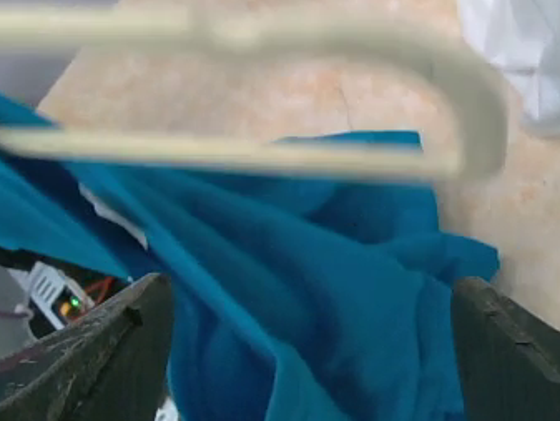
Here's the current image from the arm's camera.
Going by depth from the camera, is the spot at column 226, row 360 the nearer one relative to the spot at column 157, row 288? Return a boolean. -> False
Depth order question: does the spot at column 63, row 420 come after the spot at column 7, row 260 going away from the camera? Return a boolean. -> False
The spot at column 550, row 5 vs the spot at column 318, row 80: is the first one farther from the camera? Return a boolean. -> False
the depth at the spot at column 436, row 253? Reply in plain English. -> The camera sees the spot at column 436, row 253 at a depth of 456 mm.
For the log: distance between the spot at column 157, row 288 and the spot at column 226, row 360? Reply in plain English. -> The distance from the spot at column 157, row 288 to the spot at column 226, row 360 is 173 mm.
